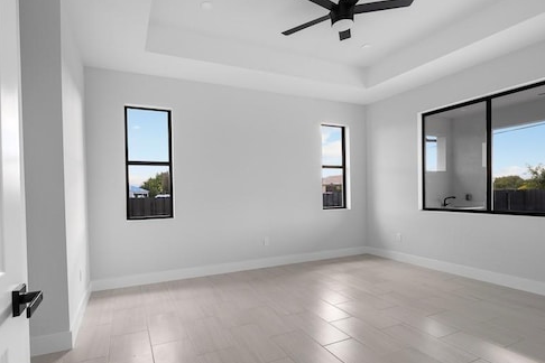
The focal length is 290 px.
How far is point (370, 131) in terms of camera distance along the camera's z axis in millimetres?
5500

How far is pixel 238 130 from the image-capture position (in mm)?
4338

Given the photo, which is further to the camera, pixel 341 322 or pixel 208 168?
pixel 208 168

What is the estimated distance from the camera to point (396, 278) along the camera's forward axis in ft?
12.9

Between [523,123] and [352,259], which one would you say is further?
[352,259]

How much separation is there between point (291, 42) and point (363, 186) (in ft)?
9.60

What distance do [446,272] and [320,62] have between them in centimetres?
346

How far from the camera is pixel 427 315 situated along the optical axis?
9.17 feet

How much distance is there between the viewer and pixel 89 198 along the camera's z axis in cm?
333

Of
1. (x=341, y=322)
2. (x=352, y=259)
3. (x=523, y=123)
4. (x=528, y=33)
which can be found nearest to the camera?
(x=341, y=322)

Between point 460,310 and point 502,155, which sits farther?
point 502,155

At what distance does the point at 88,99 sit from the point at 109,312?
2480 millimetres

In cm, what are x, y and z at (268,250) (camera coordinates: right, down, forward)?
(-8, 109, 449)

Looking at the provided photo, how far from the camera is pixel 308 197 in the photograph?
4.92 meters

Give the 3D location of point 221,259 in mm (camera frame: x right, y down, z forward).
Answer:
(-755, 1138, 4106)

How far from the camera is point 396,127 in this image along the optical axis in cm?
505

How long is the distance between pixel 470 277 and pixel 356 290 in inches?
67.1

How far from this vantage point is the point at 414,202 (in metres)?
4.73

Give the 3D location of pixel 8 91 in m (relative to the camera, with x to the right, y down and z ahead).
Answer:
(-0.74, -0.25, 0.77)

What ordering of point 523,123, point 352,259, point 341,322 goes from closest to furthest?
point 341,322, point 523,123, point 352,259

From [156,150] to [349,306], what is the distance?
303cm

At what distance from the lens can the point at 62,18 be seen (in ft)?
7.30

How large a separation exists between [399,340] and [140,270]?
9.80 feet
